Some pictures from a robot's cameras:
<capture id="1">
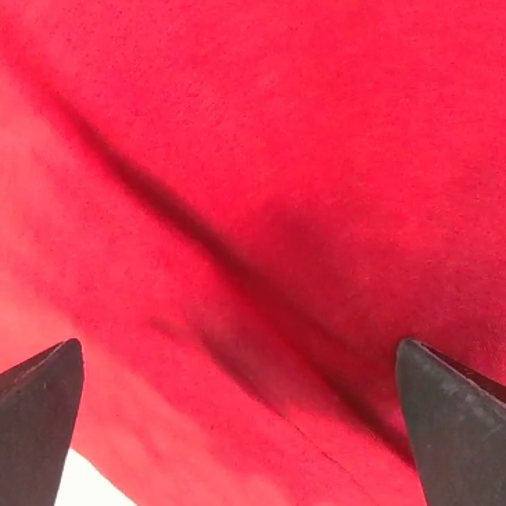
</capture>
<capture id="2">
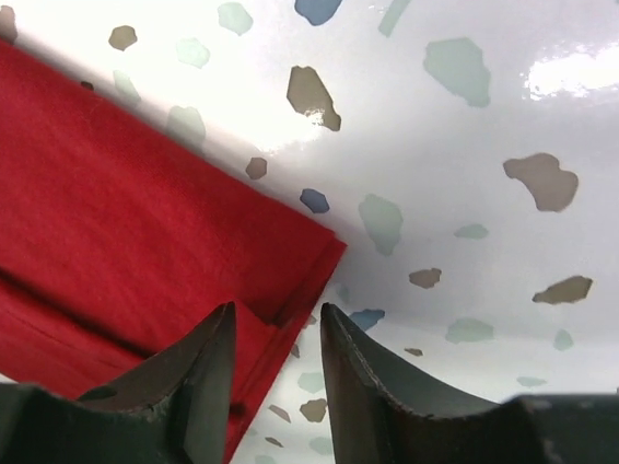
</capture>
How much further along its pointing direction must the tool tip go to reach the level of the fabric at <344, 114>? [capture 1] 2.4 centimeters
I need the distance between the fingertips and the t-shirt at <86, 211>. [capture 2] 8.1 centimeters
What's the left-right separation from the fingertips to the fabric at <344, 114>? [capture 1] 2.3 centimeters right
